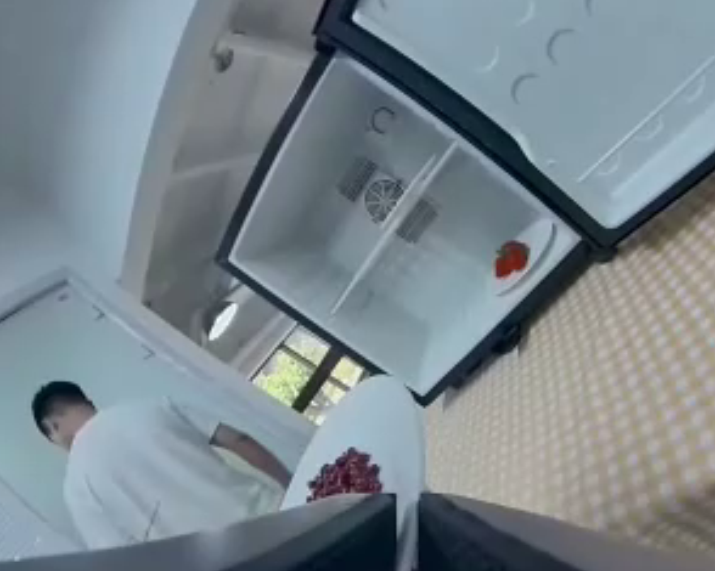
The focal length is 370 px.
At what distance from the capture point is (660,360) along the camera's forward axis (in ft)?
0.859

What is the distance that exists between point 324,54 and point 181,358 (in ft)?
5.405

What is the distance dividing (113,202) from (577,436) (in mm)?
2096

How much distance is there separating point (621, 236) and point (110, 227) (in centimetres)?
214.3

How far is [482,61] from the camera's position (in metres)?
0.348

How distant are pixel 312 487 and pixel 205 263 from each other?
487.8cm

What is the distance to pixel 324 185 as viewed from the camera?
729 millimetres

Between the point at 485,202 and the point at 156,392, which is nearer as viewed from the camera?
the point at 485,202

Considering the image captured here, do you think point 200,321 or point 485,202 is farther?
point 200,321

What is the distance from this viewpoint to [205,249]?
4.564 metres

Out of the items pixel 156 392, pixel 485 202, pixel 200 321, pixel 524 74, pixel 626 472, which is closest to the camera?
pixel 626 472

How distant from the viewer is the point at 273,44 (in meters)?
3.618

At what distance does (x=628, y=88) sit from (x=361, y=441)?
0.404m

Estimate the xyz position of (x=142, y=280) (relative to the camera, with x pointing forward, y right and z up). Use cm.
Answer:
(205.8, -127.1, 4.1)

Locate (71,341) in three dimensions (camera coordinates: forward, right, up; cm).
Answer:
(151.8, -134.4, -23.7)

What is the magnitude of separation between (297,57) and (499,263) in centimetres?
442.7

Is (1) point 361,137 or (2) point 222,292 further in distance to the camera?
(2) point 222,292

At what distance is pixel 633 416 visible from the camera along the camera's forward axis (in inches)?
10.01

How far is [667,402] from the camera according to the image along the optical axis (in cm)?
23.0

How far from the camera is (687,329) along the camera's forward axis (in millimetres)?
250

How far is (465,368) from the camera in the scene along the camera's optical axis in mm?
586

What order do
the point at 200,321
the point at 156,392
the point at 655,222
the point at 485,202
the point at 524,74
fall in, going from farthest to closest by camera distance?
the point at 200,321, the point at 156,392, the point at 485,202, the point at 655,222, the point at 524,74

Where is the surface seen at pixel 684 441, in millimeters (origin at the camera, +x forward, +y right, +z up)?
(194, 240, -114)
